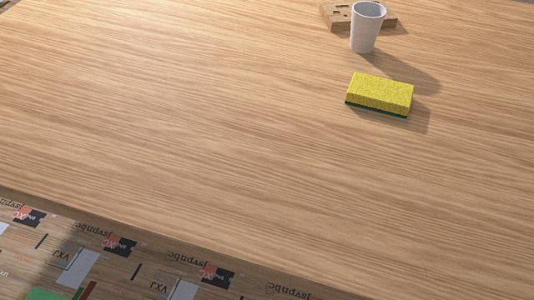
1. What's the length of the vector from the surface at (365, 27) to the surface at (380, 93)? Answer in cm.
17.1
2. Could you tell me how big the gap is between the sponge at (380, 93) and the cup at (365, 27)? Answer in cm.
10.5
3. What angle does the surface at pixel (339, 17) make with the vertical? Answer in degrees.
85
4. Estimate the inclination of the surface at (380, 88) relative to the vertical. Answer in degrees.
90
